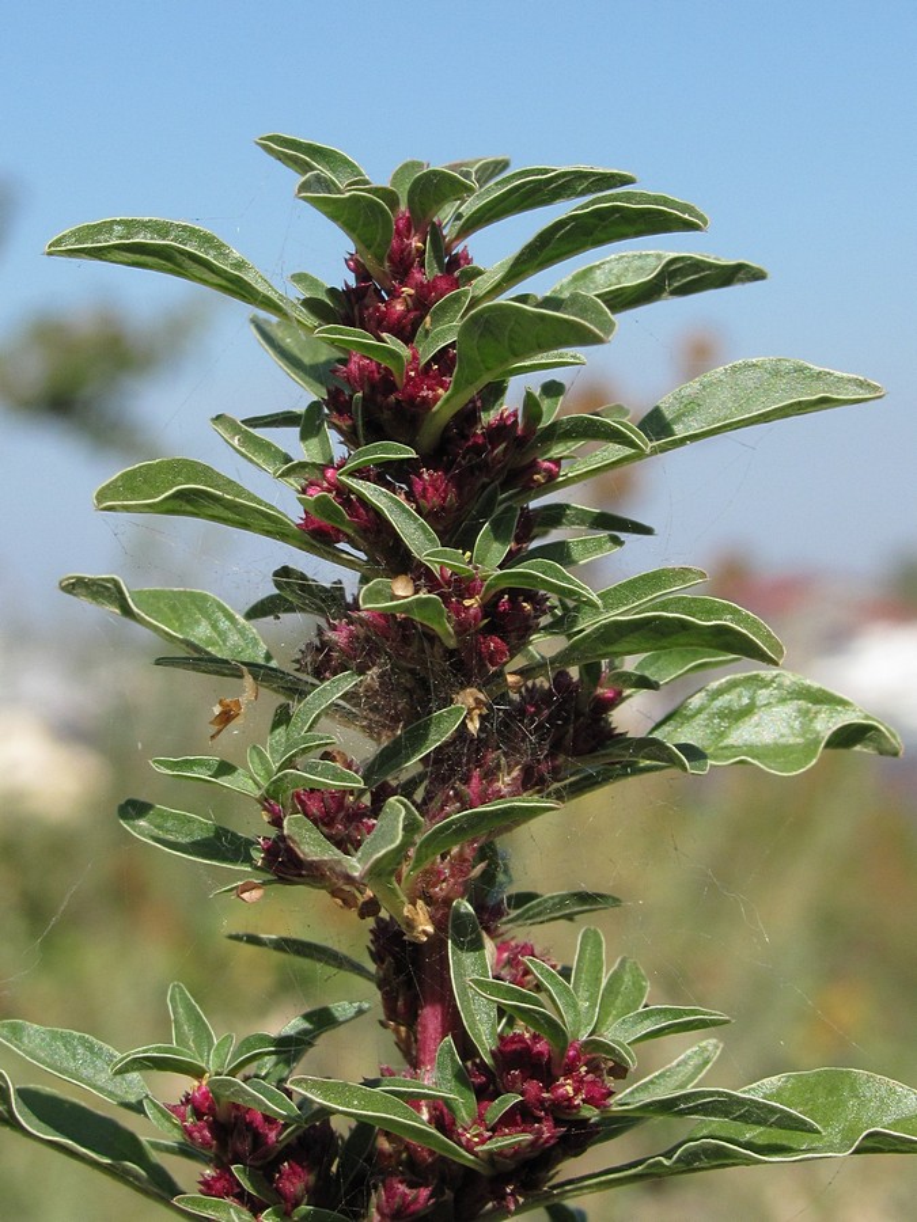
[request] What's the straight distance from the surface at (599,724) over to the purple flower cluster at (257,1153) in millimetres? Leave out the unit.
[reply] 47
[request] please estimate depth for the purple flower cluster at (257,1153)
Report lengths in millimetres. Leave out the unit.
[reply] 164
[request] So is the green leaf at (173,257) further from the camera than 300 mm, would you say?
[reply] No.
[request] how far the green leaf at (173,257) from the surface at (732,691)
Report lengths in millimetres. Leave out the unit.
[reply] 64
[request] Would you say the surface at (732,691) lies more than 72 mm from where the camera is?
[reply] Yes.
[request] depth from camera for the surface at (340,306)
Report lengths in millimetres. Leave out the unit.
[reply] 165
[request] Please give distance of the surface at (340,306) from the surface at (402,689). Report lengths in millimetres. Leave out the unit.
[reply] 34
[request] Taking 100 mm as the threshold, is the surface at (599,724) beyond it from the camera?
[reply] Yes.
